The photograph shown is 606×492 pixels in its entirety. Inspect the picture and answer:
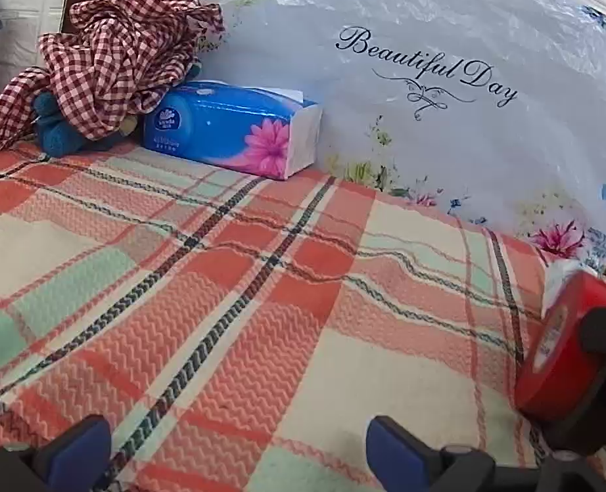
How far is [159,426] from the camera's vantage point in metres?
0.15

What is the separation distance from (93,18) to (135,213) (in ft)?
0.74

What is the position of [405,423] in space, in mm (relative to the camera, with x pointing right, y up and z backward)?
(43, -70, -186)

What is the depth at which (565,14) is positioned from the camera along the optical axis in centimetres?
38.6

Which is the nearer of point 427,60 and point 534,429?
point 534,429

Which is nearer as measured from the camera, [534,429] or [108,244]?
[534,429]

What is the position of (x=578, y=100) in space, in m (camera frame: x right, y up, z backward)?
(0.271, 0.148, -0.410)

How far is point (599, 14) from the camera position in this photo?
0.38m

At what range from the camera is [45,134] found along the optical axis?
1.130 feet

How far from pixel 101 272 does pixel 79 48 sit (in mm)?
222

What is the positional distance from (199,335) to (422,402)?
101mm

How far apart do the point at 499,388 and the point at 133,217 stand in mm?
231

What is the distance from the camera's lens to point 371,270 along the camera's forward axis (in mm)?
294

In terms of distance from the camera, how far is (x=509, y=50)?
1.350ft

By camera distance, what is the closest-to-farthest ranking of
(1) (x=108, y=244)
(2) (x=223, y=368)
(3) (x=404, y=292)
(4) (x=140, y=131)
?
1. (2) (x=223, y=368)
2. (1) (x=108, y=244)
3. (3) (x=404, y=292)
4. (4) (x=140, y=131)

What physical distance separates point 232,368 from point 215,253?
3.66 inches

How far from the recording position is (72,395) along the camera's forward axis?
15.0 cm

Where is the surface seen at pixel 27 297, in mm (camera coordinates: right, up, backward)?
(-117, -20, -184)

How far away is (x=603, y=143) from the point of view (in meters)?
0.42

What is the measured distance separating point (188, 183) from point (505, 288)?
0.24 m

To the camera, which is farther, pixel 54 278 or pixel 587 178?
pixel 587 178

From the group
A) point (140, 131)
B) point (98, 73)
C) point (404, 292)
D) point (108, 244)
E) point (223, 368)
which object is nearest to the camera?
point (223, 368)

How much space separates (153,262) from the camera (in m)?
0.25
